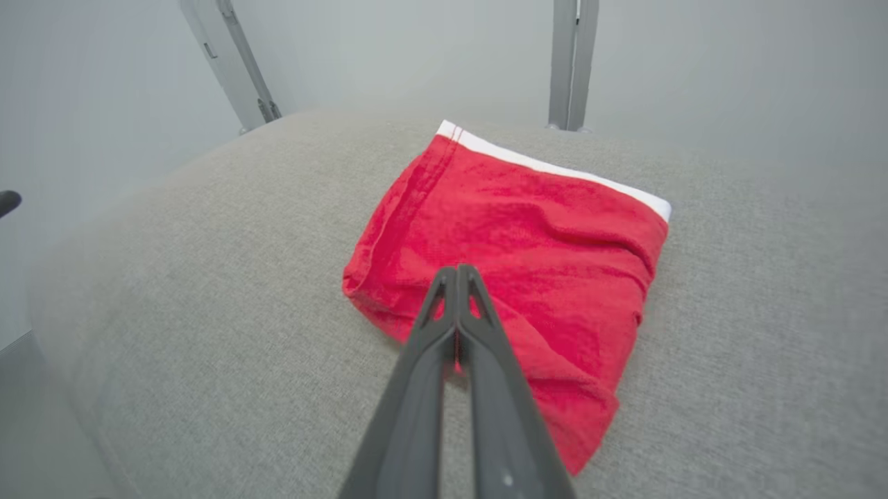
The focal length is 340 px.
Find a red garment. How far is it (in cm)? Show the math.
Position in the image: (559, 231)
Endpoints: (371, 217), (632, 344)
Span in pixels = √((632 − 371)² + (344 − 217)²) = 290 px
True span ≈ 15.5 cm
Depth = focal length × true span ÷ span in pixels = 340 × 15.5 ÷ 290 = 18.2 cm
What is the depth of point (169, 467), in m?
0.193
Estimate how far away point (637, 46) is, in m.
0.549
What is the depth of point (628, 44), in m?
0.555
